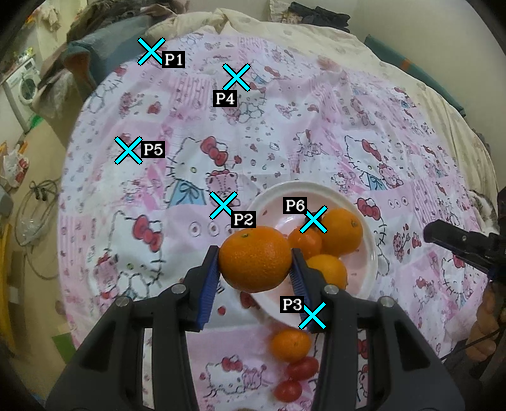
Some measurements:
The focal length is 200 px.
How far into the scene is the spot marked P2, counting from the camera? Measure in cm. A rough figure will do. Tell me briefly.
Around 25 centimetres.
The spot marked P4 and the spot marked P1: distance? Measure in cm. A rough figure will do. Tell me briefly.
My estimate is 23 centimetres.
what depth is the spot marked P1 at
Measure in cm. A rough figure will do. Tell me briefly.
It's 31 centimetres away.
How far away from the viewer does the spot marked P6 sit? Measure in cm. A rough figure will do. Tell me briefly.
Somewhere near 26 centimetres.
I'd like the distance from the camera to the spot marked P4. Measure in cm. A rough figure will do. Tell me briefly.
The camera is 38 centimetres from the spot marked P4.
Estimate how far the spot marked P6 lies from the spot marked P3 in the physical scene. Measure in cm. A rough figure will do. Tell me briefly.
I get 20 centimetres.
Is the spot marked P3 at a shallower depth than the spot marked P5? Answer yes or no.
Yes
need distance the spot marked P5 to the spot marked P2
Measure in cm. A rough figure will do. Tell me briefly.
They're about 18 centimetres apart.
